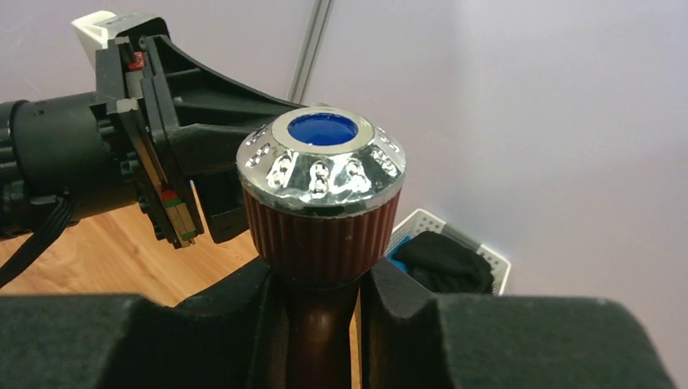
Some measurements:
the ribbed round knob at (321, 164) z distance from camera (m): 0.075
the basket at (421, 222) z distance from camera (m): 0.735
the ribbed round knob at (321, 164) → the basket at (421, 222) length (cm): 68.5
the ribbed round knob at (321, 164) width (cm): 3.7
